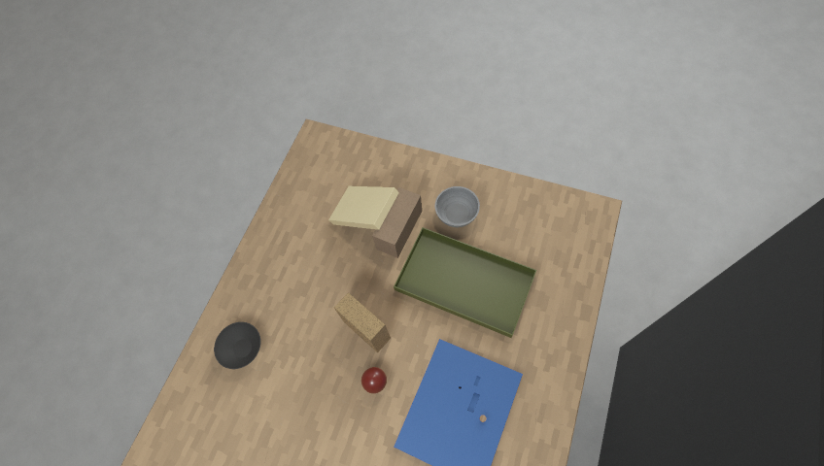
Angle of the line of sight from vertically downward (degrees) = 26
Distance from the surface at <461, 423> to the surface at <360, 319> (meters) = 0.23
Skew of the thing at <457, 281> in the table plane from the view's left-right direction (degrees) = 24
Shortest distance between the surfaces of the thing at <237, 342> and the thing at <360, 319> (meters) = 0.14
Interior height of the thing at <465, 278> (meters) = 0.02
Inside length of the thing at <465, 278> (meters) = 0.22
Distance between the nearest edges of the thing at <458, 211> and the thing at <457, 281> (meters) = 0.02
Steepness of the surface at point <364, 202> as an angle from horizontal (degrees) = 32
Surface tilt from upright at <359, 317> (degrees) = 90
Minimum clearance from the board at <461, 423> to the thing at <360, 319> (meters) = 0.08
